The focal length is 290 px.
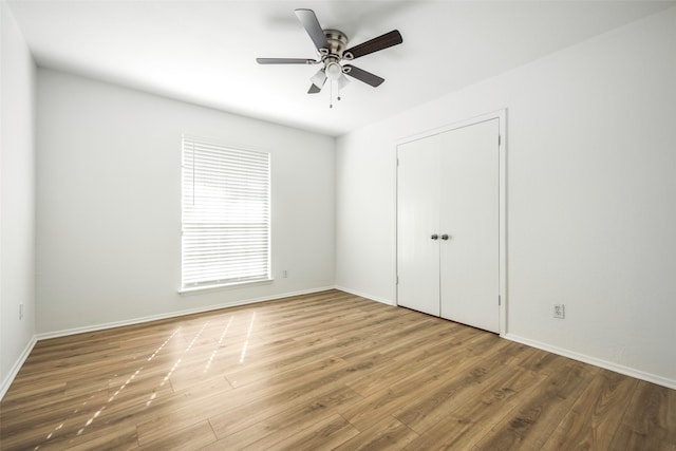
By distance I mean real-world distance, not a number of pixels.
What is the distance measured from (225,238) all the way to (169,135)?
1413 millimetres

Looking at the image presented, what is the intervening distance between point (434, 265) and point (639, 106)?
2.20m

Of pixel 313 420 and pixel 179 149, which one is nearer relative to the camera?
pixel 313 420

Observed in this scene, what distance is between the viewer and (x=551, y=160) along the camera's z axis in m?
2.56

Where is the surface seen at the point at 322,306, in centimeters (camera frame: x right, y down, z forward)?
(-21, 110, 394)

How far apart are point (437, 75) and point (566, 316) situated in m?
2.51

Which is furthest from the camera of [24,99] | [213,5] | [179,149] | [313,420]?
[179,149]

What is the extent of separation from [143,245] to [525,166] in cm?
409

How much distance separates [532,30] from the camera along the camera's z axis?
2242 millimetres

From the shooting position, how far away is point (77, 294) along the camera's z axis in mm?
2947

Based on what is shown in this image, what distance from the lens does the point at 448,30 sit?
2.24 metres

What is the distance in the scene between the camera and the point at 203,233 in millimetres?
3715

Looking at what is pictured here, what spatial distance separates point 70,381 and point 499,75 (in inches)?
175

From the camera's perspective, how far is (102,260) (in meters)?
3.07

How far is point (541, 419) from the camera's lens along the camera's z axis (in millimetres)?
1655

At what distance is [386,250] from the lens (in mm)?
4172

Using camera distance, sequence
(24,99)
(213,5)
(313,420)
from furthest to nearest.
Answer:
(24,99) > (213,5) > (313,420)

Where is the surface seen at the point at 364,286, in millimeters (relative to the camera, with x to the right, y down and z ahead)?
(418, 952, 4516)

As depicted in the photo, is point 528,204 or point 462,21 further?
point 528,204

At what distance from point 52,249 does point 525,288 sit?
4570mm

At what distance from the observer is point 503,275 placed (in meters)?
2.87

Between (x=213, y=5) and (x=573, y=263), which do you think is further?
(x=573, y=263)

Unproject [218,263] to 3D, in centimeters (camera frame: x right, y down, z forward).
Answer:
(-159, 50, 385)
